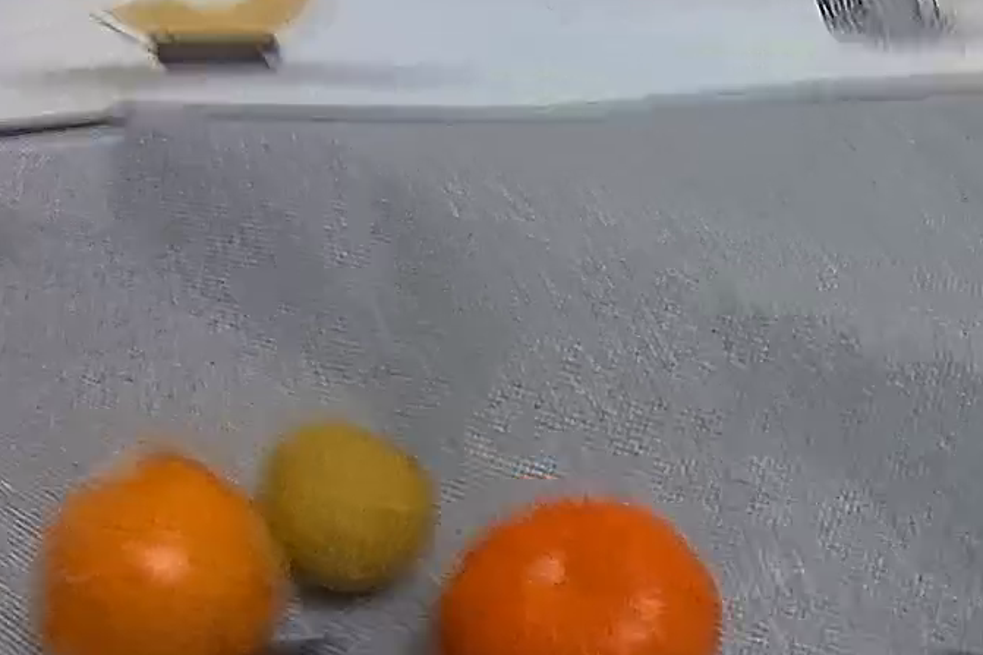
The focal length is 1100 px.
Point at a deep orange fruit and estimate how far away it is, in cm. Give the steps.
Pixel: (576, 630)
Edge pixels: (435, 617), (719, 647)
Size in the image = √((719 - 435)² + (647 - 617)²) = 286 px
Physical size ≈ 3.7 cm
Distance = focal length · physical size / size in the image = 1100 · 3.7 / 286 = 14.2 cm
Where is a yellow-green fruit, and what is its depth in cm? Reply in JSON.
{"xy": [349, 506], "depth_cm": 15.3}
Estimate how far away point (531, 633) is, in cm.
13.1
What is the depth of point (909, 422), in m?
0.190
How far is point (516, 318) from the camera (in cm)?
20.6
